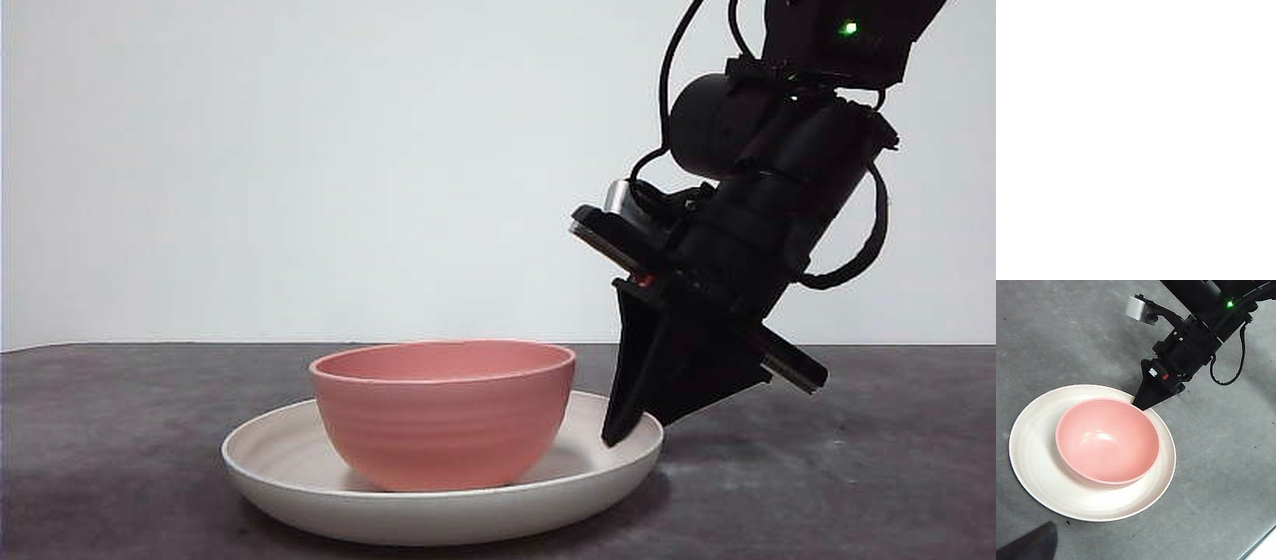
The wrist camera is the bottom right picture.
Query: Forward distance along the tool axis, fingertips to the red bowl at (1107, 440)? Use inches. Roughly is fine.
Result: 12in
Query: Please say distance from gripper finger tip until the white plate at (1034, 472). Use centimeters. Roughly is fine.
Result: 30cm
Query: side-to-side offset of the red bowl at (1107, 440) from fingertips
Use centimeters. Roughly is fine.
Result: left 10cm
